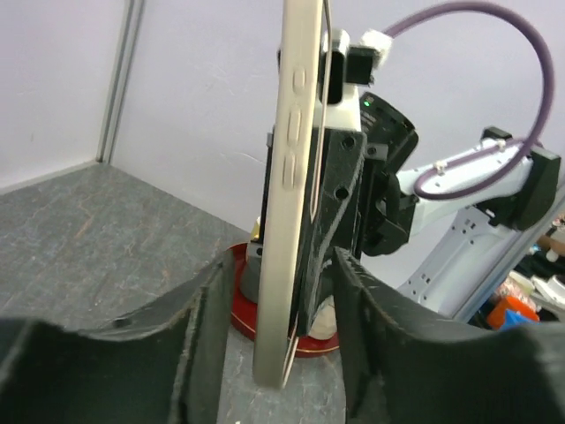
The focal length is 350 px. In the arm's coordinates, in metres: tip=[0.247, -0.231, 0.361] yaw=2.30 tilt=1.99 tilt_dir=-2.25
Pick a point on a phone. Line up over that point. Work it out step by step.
Phone: pixel (306, 22)
Going straight down, the gripper lands: below the image
Gap right in the image ≈ -0.023 m
Gap up in the image ≈ -0.012 m, after correcting for the viewing angle (in raw pixels, the point is above the landing spot)
Image right, in the arm's axes = (cos(yaw), sin(yaw)) = (cos(2.30), sin(2.30)) = (-0.666, 0.746)
Image up, in the arm's axes = (-sin(yaw), cos(yaw)) = (-0.746, -0.666)
Move = gap right · image right + gap up · image up = -0.023 · (-0.666, 0.746) + (-0.012) · (-0.746, -0.666) = (0.024, -0.009) m
Goal = tip + move = (0.247, -0.231) + (0.024, -0.009) = (0.271, -0.240) m
Length of the move = √(0.024² + (-0.009)²) = 0.026 m
Lined up to begin with (within 0.02 m)? 0.026 ≥ 0.02, so no
